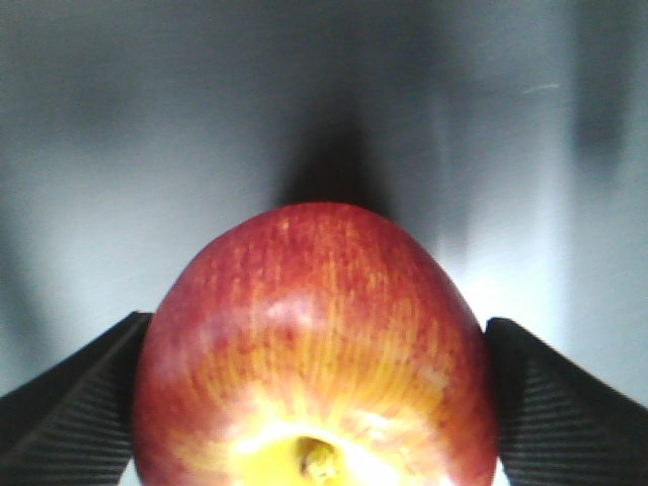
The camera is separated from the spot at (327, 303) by 86 millimetres.
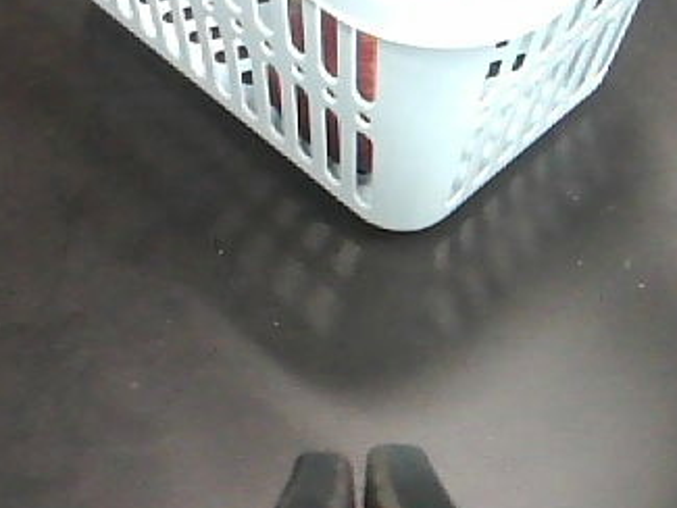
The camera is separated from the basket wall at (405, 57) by 320 millimetres.
